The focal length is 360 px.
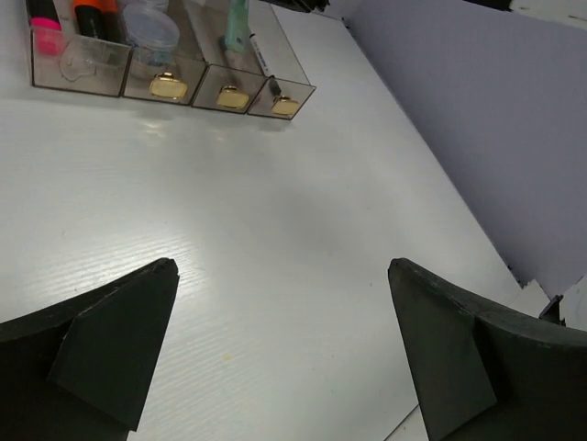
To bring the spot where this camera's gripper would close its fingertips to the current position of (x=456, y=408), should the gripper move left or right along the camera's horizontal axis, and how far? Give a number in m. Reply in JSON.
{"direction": "right", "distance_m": 0.046}

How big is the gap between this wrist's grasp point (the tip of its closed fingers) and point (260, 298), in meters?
0.22

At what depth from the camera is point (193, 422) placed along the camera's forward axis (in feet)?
0.89

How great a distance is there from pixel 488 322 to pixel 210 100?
0.42m

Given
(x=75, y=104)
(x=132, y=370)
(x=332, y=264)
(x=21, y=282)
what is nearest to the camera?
(x=132, y=370)

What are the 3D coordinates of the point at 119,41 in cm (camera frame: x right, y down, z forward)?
(-18.4, -19.2, 37.1)

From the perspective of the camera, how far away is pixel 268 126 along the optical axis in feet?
1.63

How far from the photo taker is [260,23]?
22.55 inches

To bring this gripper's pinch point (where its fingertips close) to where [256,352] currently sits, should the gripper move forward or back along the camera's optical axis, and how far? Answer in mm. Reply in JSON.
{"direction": "forward", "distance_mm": 176}

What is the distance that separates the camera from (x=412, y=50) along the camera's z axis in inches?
31.10

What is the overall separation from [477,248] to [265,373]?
19.26 inches

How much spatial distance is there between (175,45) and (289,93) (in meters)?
0.15

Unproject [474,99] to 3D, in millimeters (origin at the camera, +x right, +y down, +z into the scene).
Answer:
(360, -254, 717)

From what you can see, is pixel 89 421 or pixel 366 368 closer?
pixel 89 421

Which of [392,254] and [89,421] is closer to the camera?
[89,421]

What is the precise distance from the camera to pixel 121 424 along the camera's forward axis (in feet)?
0.34

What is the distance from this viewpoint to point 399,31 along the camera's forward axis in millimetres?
803

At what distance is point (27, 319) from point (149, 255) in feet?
0.79

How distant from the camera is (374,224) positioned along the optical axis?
51.6cm

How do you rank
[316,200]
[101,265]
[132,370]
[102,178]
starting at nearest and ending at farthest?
[132,370]
[101,265]
[102,178]
[316,200]

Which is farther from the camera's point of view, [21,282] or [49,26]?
[49,26]

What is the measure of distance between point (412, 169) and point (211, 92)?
397 mm

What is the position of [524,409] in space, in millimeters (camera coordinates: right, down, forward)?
(42, 33, 65)

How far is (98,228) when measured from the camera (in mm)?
305

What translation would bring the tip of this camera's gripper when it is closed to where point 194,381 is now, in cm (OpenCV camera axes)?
(-7.5, 10.9, 13.7)

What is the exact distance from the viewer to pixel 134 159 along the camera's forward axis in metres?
0.36

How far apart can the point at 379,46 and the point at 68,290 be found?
2.733 feet
